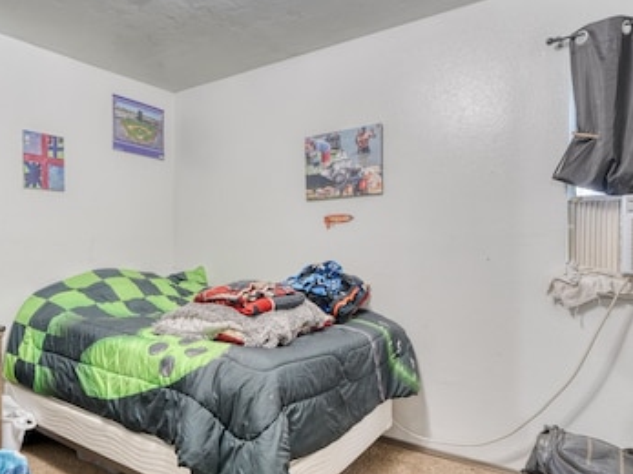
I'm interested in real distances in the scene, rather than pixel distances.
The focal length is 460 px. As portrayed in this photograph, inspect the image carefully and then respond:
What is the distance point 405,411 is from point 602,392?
36.0 inches

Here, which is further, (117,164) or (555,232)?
(117,164)

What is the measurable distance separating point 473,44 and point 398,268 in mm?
1240

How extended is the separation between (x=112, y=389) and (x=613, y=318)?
2272 millimetres

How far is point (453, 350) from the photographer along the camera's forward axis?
8.63ft

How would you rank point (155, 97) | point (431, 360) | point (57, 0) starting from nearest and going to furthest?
1. point (57, 0)
2. point (431, 360)
3. point (155, 97)

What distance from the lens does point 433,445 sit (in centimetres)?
266

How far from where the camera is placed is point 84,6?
224 cm

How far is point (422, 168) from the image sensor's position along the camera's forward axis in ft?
8.93

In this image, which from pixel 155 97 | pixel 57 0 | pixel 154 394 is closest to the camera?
pixel 154 394

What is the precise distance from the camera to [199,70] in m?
3.20

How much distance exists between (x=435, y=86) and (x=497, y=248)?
94cm

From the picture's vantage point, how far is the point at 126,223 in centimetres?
318

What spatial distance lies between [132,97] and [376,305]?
229 cm

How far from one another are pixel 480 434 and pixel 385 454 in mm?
499

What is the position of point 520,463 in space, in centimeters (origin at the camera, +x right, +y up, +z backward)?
(98, -114, -249)

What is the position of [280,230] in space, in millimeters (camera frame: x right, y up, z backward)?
(-281, 39, -3141)

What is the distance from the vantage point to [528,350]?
2477 millimetres

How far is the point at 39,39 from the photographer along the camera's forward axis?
99.5 inches

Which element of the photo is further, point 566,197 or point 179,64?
point 179,64

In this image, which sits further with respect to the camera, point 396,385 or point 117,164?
point 117,164

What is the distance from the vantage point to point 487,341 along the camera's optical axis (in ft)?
8.38

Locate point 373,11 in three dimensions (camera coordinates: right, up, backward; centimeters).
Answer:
(26, 121, -262)
